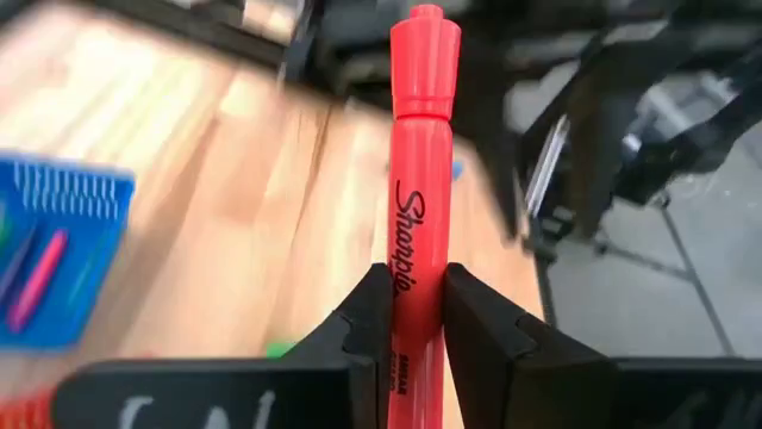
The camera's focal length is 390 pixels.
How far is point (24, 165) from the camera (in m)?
0.322
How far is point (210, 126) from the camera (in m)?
0.482
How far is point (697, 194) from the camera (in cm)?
285.0
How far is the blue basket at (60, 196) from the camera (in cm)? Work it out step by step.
True size ≈ 15.3 cm
Opposite edges: (67, 163), (67, 346)
Size in the image = 346 − 163 = 183 px
Distance from the camera = focal length × true size ÷ size in the image = 390 × 15.3 ÷ 183 = 32.6 cm
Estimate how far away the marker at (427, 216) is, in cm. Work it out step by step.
True size ≈ 1.6 cm
Opposite edges: (389, 216), (449, 217)
Size in the image = √((449 − 389)² + (217 − 216)²) = 60 px
Distance from the camera = focal length × true size ÷ size in the image = 390 × 1.6 ÷ 60 = 10.4 cm
